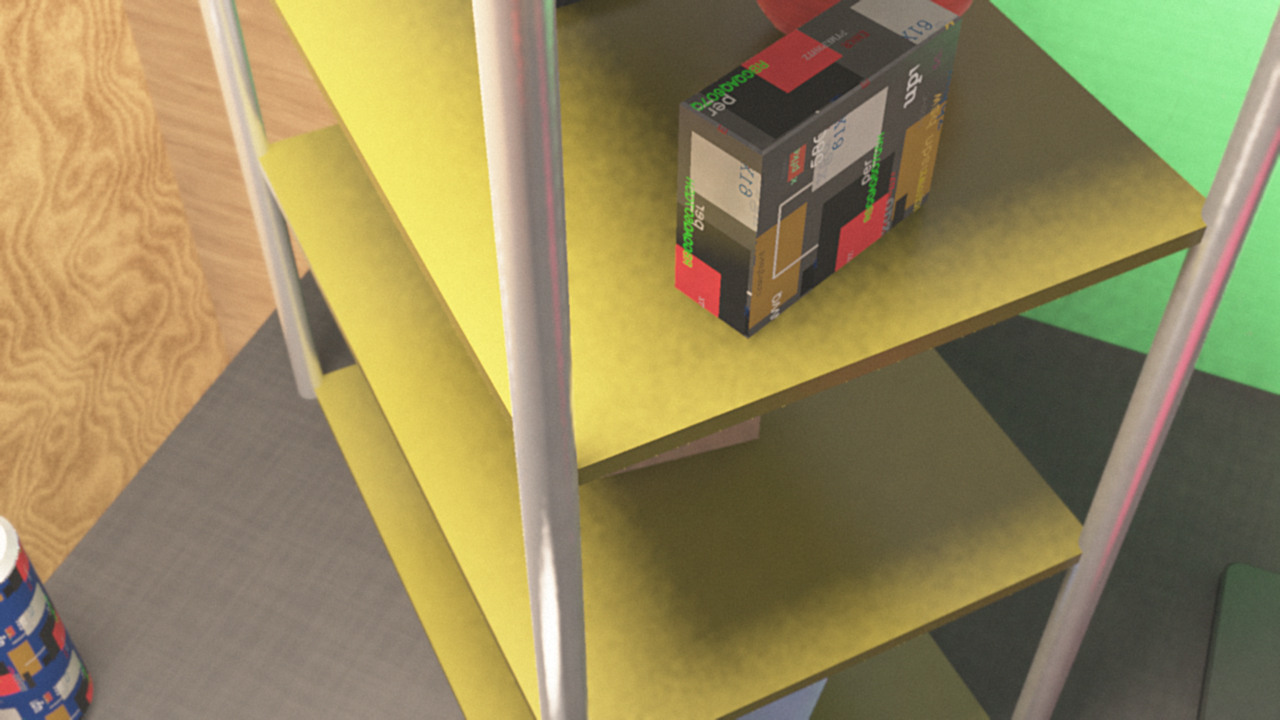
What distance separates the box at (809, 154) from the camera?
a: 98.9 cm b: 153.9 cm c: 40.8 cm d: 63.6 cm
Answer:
c
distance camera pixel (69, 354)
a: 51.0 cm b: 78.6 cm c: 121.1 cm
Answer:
c
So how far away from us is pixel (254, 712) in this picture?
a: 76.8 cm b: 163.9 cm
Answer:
a
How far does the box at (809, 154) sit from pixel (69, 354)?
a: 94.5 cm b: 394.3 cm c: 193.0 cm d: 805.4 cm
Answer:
a
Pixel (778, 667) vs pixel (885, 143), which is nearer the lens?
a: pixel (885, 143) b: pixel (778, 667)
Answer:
a
